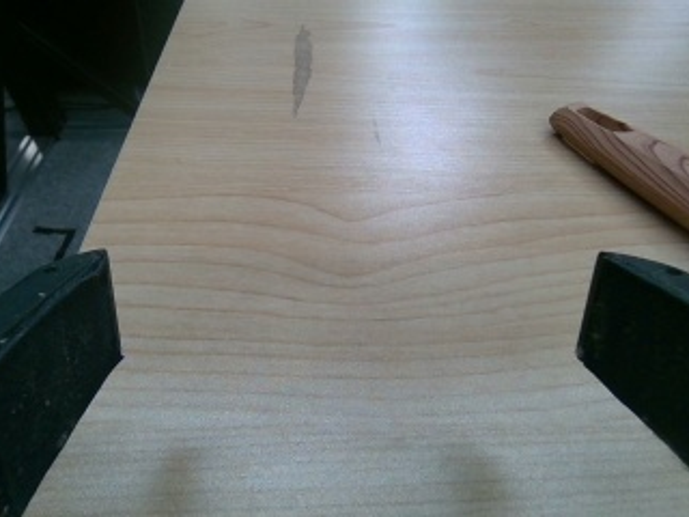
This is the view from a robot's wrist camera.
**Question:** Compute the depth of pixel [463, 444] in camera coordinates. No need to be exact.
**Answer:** ~118 mm

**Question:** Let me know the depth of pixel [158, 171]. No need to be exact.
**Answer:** ~179 mm

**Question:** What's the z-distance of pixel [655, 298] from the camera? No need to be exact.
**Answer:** ~79 mm

